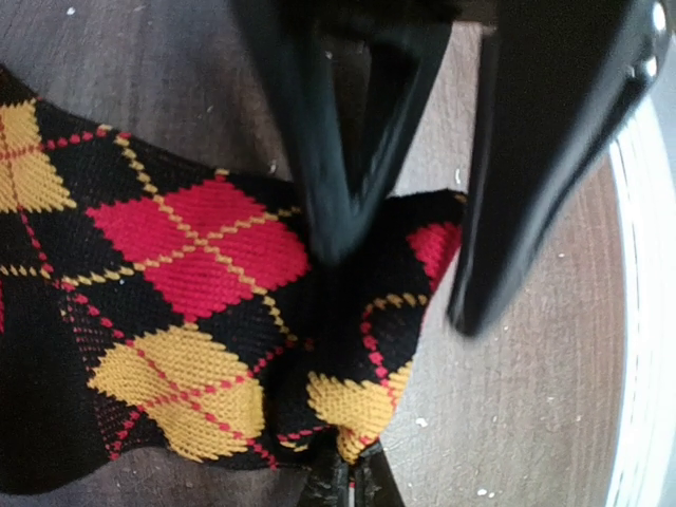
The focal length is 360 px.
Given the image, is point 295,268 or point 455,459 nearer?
point 295,268

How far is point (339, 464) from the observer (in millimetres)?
76

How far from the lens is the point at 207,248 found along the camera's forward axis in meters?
0.08

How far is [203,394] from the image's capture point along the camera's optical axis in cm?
7.4

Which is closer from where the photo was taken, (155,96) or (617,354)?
(155,96)

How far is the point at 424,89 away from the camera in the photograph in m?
0.09

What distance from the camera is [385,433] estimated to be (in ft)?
0.34

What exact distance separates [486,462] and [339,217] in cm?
11.0

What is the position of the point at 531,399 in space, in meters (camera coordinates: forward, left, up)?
(0.129, -0.078, -0.057)

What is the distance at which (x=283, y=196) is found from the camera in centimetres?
9.0

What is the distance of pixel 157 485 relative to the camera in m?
0.08

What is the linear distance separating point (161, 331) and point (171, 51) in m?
0.08

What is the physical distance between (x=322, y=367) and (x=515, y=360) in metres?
0.09

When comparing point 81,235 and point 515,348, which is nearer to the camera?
point 81,235

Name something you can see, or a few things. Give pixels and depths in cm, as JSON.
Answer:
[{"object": "sock", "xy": [201, 248], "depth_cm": 7.9}]

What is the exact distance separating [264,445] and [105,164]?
8.1 centimetres

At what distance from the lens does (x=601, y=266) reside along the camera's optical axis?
0.16m

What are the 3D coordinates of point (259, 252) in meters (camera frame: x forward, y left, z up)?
(0.084, 0.021, 0.003)
